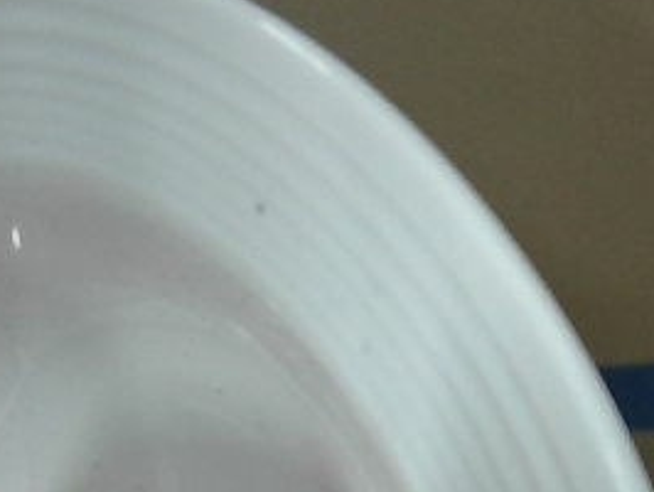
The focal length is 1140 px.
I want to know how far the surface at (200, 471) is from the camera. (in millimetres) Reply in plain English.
Maybe 186 millimeters.
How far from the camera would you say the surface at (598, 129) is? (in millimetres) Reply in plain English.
Estimated at 166 millimeters.
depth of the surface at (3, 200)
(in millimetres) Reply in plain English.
I'd say 173 millimeters.
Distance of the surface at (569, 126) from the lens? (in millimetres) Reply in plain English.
About 168 millimeters from the camera.
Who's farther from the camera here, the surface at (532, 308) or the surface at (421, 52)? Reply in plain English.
The surface at (421, 52), by depth.
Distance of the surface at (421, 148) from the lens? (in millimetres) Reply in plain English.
Around 131 millimeters.
